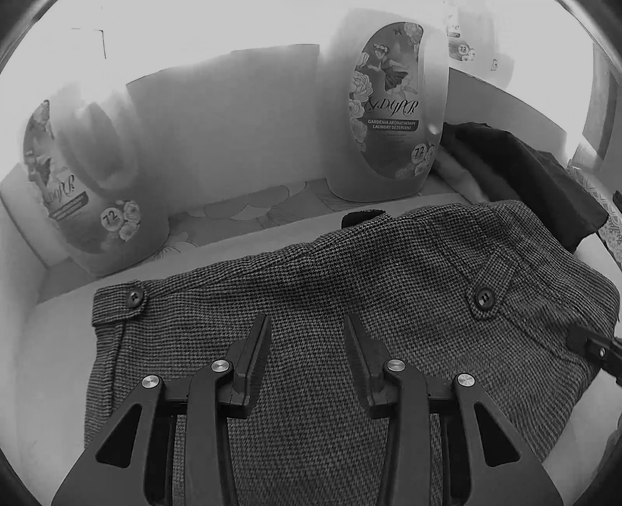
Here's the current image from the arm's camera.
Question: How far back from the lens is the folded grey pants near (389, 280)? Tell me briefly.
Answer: Depth: 15.8 centimeters.

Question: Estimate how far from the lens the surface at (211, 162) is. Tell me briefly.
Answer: Depth: 24.8 centimeters.

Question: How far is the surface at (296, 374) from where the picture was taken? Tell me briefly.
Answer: The camera is 12.7 centimeters from the surface at (296, 374).

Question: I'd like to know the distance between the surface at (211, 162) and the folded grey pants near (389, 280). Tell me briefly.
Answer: Around 22.9 centimeters.

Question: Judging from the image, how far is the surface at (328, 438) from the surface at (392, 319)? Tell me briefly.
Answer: My estimate is 8.5 centimeters.

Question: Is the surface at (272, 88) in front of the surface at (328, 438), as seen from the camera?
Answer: no

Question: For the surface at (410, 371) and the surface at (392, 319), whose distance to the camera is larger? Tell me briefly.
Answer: Farther: the surface at (392, 319)

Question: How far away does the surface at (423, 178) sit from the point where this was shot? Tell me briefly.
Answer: The depth is 27.1 centimeters.

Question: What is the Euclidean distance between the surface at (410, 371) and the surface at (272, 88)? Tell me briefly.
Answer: 26.7 centimeters

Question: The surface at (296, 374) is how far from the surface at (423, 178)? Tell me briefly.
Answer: That's roughly 27.3 centimeters.

